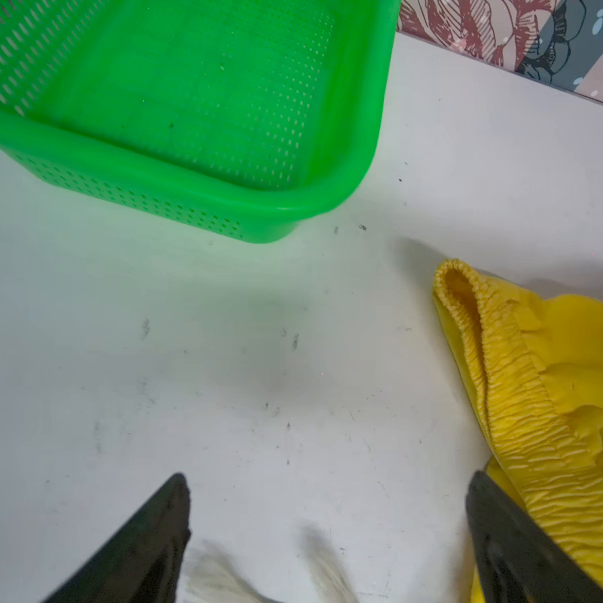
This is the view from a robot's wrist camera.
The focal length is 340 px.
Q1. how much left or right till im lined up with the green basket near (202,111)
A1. Left by 10.1 centimeters.

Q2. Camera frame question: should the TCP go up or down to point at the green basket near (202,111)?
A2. Up.

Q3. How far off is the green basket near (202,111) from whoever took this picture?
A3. 28.8 centimeters.

